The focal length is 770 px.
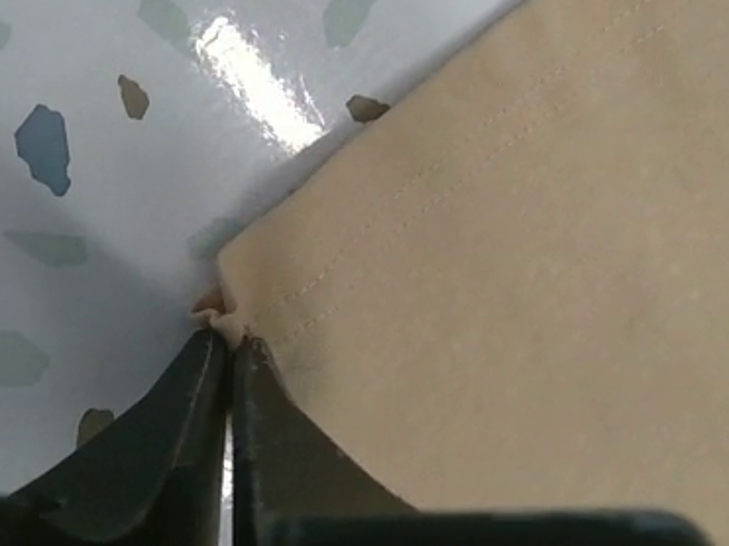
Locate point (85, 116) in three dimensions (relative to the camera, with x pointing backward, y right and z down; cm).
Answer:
(-12.9, -4.9, -2.7)

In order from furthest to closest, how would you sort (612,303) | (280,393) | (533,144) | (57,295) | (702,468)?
(702,468) → (612,303) → (533,144) → (57,295) → (280,393)

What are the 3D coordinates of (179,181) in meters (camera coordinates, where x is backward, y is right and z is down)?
(-0.138, -0.034, -0.017)

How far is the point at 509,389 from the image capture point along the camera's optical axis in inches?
7.01

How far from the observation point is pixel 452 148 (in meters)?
0.15

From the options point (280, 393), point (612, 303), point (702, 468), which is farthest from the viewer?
point (702, 468)

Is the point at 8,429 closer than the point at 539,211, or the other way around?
the point at 8,429

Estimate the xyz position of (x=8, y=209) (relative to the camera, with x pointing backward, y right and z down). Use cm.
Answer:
(-12.8, -6.3, -1.1)

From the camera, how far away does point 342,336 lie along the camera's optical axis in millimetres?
158

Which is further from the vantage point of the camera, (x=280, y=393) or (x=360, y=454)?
(x=360, y=454)

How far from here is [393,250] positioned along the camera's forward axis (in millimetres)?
157

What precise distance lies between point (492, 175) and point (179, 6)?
7.1cm

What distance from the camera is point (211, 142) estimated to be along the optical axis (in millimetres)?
138

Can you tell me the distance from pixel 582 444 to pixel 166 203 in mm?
116

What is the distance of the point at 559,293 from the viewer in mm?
176

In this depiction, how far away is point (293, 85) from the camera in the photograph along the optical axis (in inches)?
5.57

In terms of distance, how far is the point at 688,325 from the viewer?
192 mm

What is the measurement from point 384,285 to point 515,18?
0.194ft

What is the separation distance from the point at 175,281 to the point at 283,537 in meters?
0.12

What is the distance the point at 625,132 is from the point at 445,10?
4.9cm

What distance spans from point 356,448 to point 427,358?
0.081ft

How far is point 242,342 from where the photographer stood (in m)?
0.14
